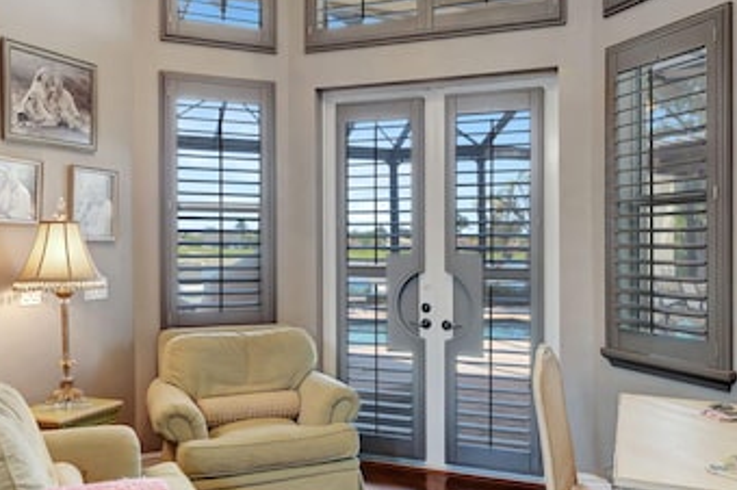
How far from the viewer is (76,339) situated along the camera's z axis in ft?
13.2

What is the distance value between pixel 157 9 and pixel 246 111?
811mm

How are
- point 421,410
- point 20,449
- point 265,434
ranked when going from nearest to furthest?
point 20,449 → point 265,434 → point 421,410

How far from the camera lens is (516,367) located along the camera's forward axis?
4347 mm

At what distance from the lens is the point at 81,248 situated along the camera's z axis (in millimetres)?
3580

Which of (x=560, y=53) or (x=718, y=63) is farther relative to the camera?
(x=560, y=53)

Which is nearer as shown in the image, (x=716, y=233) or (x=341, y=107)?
(x=716, y=233)

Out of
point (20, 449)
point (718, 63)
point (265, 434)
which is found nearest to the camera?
point (20, 449)

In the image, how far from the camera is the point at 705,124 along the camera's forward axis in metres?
3.21

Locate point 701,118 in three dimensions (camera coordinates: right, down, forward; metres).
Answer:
(1.46, -0.56, 3.25)

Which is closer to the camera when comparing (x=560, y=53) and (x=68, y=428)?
(x=68, y=428)

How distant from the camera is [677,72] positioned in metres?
3.39

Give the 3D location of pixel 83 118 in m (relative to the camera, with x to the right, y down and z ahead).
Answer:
(-1.56, -0.70, 3.98)

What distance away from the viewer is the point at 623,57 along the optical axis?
3726 mm

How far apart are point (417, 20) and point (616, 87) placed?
128cm

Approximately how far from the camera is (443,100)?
4.50 meters

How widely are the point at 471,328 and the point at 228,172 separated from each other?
5.81 feet

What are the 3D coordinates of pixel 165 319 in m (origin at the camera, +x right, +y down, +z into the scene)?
(-1.21, 0.44, 4.43)

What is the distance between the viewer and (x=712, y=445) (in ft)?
8.02

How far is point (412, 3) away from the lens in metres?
4.43

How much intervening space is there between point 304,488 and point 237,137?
7.01 ft

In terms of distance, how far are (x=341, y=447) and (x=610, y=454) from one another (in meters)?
1.41

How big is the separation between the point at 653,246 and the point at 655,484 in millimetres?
1668
